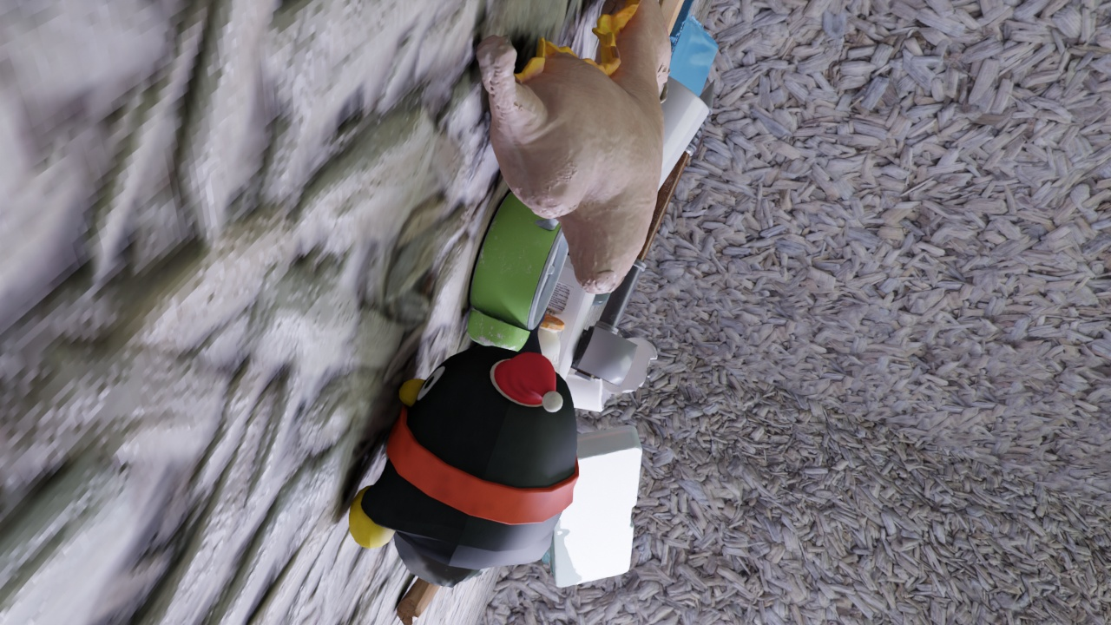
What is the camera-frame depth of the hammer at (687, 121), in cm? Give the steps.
Edge pixels: (679, 82), (604, 385)
Real span across the view ~ 30.7 cm
Span in pixels = sqrt((679 - 604)**2 + (385 - 82)**2) = 312 px
Focal length ~ 800 px
Depth = focal length * real span / span in pixels = 800 * 30.7 / 312 = 78.7 cm
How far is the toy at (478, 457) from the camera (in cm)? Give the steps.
Edge pixels: (352, 505), (571, 503)
Real span across the view ~ 10.8 cm
Span in pixels = sqrt((571 - 352)**2 + (505 - 503)**2) = 219 px
Depth = focal length * real span / span in pixels = 800 * 10.8 / 219 = 39.5 cm
